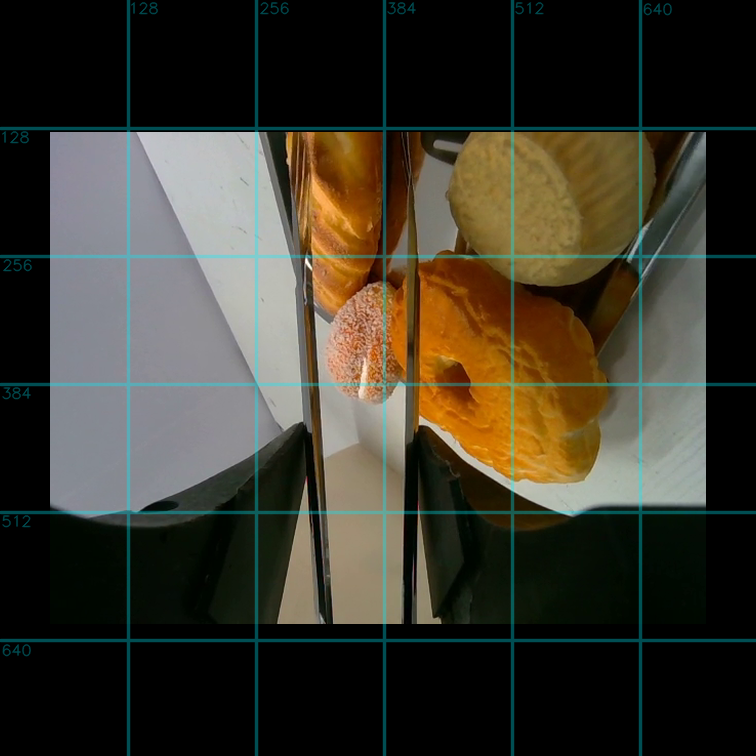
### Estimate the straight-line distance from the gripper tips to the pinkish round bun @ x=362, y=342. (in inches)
5.4 inches

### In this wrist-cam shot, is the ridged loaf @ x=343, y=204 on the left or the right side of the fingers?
left

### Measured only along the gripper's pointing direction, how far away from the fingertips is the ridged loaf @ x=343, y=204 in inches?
5.1 inches

